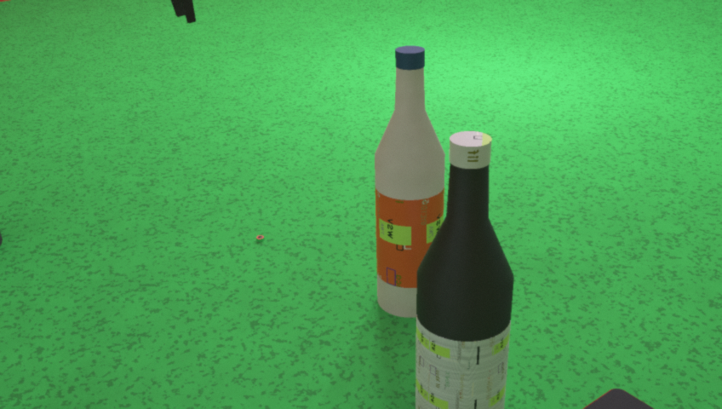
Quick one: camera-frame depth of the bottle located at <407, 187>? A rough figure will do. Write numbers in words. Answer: Seventy-nine centimetres.
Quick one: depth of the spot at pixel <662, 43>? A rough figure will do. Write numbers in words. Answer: One hundred eighty-eight centimetres.
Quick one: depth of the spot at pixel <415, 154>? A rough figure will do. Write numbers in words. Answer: Seventy-eight centimetres.
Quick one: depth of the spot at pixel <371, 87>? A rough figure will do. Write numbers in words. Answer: One hundred sixty-two centimetres.
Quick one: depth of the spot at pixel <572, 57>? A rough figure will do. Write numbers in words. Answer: One hundred seventy-eight centimetres.
